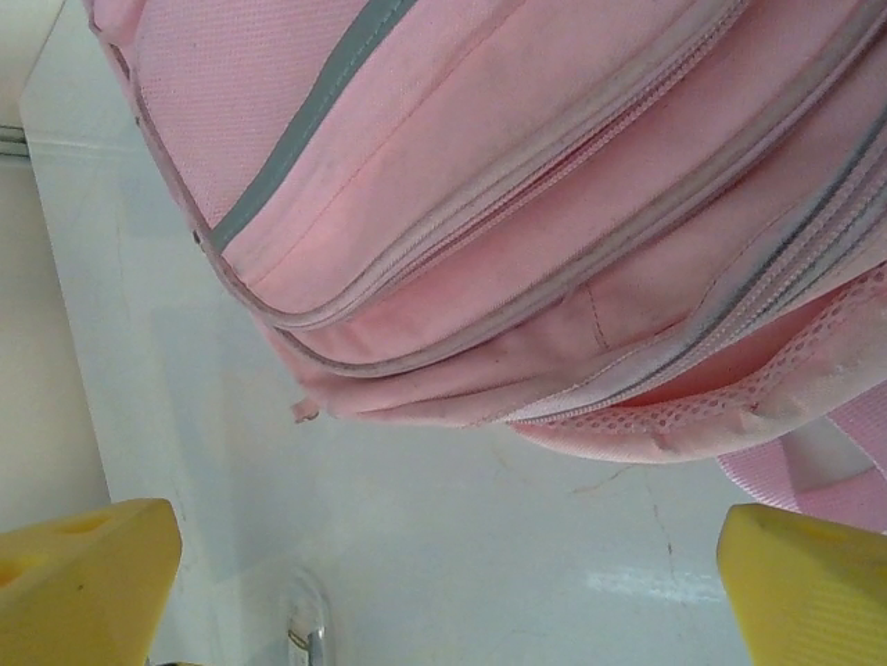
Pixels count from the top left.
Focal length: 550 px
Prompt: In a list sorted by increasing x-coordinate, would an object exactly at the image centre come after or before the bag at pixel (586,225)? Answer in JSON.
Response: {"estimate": "before"}

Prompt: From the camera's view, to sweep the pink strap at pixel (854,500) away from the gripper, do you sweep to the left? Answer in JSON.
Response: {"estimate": "no"}

